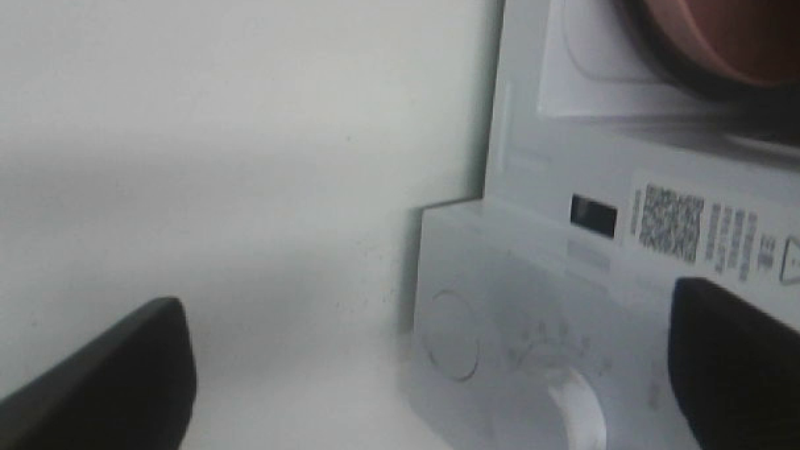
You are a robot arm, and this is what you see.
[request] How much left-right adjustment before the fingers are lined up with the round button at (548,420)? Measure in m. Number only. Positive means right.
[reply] 0.041
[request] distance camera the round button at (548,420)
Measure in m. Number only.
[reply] 0.208
